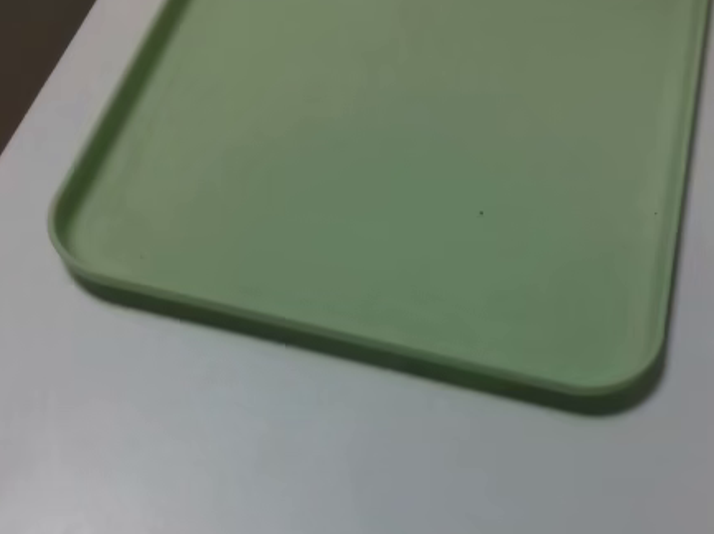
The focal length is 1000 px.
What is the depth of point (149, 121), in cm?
48.4
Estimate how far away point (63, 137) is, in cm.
47.8
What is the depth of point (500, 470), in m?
0.39
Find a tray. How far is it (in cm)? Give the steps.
Position in the image: (391, 152)
Opposite edges: (104, 116), (685, 195)
Size in pixels = √((685 - 104)² + (195 - 116)²) = 586 px
Actual size ≈ 27.5 cm
Distance = focal length × actual size / size in pixels = 1000 × 27.5 / 586 = 46.9 cm
